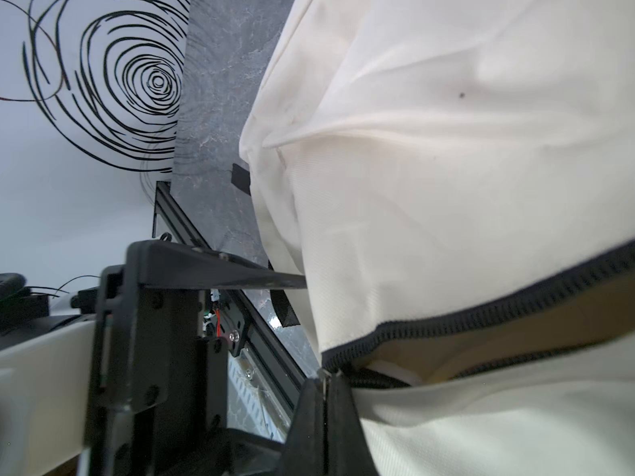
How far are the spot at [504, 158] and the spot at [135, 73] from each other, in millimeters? 611 millimeters
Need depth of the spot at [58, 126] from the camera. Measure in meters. 0.460 meters
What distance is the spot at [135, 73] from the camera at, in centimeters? 48.8 centimeters
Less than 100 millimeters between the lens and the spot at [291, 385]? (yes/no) No
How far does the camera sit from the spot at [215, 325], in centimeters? 40.2 centimeters
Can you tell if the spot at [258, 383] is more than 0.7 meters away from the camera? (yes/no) No
